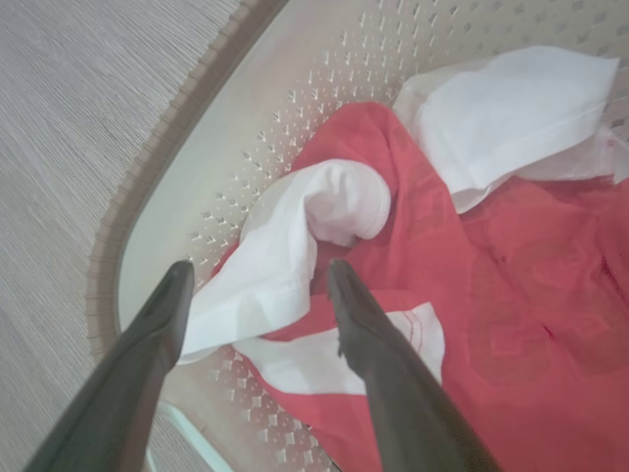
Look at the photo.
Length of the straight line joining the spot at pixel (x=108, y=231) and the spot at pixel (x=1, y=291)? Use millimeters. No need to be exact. 341 millimetres.
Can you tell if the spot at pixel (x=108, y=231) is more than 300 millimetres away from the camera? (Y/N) N.
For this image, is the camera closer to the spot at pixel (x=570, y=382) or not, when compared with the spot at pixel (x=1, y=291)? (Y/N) Y.
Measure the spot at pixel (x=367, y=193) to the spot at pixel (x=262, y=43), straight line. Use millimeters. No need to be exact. 87 millimetres.
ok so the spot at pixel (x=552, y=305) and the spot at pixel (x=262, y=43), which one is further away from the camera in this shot The spot at pixel (x=552, y=305).
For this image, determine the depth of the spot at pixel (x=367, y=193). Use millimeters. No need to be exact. 180 millimetres.
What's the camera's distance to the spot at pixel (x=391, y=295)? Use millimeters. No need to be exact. 185 millimetres.
